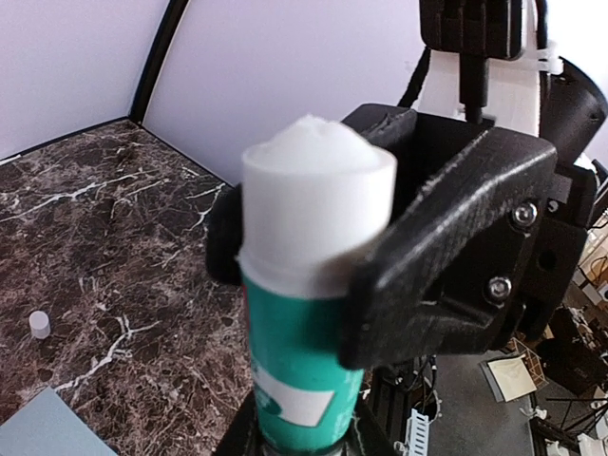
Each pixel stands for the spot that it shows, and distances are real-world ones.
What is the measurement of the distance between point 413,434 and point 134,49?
907 millimetres

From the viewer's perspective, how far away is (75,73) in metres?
0.47

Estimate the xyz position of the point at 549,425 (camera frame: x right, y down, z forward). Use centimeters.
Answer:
(63.6, 49.1, 53.9)

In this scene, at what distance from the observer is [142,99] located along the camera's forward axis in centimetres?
70.2

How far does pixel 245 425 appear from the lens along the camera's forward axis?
71 mm

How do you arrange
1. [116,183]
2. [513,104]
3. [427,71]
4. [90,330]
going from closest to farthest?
[513,104] → [427,71] → [90,330] → [116,183]

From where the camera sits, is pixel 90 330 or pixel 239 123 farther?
pixel 239 123

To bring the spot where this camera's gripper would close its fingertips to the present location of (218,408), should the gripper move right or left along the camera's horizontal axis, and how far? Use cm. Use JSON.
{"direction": "left", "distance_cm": 9.1}

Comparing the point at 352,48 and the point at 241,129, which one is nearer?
the point at 352,48

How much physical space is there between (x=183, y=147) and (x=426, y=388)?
73.8 centimetres

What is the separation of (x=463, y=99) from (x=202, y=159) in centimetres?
71.5

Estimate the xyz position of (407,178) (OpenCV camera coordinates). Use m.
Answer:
(0.038, -0.017, 0.106)

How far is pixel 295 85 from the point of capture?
1.999 ft

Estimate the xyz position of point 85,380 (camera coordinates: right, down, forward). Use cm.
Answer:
(-22.1, 15.9, 26.8)

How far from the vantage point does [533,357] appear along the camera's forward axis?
2210mm

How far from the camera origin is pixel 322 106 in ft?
2.01

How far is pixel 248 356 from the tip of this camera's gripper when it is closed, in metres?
0.33

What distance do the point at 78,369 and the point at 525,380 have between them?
0.97m

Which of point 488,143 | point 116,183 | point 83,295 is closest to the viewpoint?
point 488,143

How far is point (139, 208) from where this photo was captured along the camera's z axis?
19.41 inches

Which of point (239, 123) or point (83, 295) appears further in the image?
point (239, 123)

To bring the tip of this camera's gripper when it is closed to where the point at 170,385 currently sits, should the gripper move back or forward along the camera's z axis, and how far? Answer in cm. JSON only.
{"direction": "forward", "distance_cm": 22.6}

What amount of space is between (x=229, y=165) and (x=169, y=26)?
14.38 inches

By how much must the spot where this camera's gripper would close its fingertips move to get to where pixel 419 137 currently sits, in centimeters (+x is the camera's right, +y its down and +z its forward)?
(3.9, -8.5, 0.8)

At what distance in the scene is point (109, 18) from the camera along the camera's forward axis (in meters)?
0.46

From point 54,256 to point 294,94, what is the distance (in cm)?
51.6

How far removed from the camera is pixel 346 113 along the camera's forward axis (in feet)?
1.99
